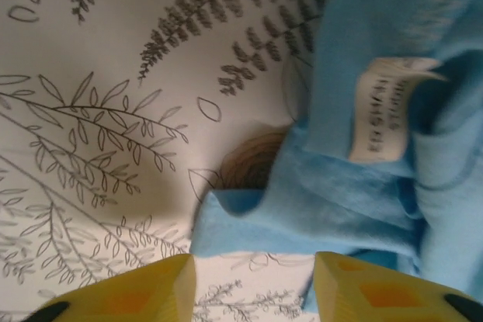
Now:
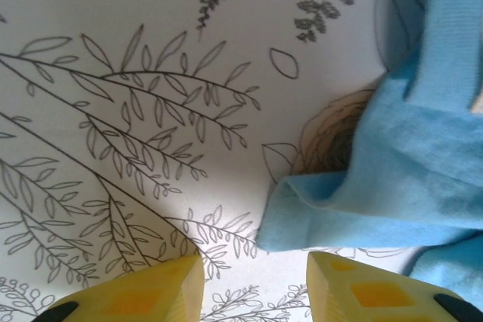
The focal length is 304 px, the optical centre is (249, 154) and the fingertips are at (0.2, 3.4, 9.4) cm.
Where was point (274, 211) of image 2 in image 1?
[203, 220]
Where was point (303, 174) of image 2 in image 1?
[226, 189]
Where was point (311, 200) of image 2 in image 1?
[234, 212]
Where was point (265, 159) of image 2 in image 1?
[191, 181]
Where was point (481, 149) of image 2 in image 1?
[368, 185]
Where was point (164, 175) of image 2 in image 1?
[102, 188]
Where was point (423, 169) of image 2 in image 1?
[324, 200]
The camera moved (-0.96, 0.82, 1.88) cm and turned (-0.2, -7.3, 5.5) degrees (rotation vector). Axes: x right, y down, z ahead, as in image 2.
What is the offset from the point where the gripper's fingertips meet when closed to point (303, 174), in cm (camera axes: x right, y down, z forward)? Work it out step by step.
Same point in image 1: (226, 189)
Lens distortion: small
With the camera's turn undone = (226, 189) rotated by (0.2, 7.3, -5.5) degrees = (268, 188)
Disparity in x = 268 - 303 = -35 px
Pixels from centre = 268 - 249 = 19 px
Depth = (focal length · move right - pixels from centre · move ahead) / disparity = (304 · (-0.96) - 19 · 1.88) / (-35) = (-291.84 - 35.72) / (-35) = -327.56 / (-35) = 9.4 cm
Right of the camera = (x - centre x) · depth / focal length = (303 - 249) · 9.4 / 304 = 1.7 cm
Down from the camera = (y - centre y) · depth / focal length = (174 - 154) · 9.4 / 304 = 0.6 cm
Offset = (right, down, depth) - fingertips = (1.7, 0.6, 9.4) - (0.2, 3.4, 9.4) = (1.5, -2.8, 0.0) cm
Between the fingers? no
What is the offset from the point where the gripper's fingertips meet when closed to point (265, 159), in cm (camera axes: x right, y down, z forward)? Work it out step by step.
Same point in image 1: (191, 181)
Lens distortion: small
With the camera's turn undone = (191, 181) rotated by (0.2, 7.3, -5.5) degrees = (233, 183)
Disparity in x = 233 - 265 = -32 px
Pixels from centre = 233 - 249 = -16 px
Depth = (focal length · move right - pixels from centre · move ahead) / disparity = (304 · (-0.96) - (-16) · 1.88) / (-32) = (-291.84 - (-30.08)) / (-32) = -261.76 / (-32) = 8.2 cm
Right of the camera = (x - centre x) · depth / focal length = (265 - 249) · 8.2 / 304 = 0.4 cm
Down from the camera = (y - centre y) · depth / focal length = (159 - 154) · 8.2 / 304 = 0.1 cm
Offset = (right, down, depth) - fingertips = (0.4, 0.1, 8.2) - (0.2, 3.4, 9.4) = (0.2, -3.3, -1.2) cm
Between the fingers? no
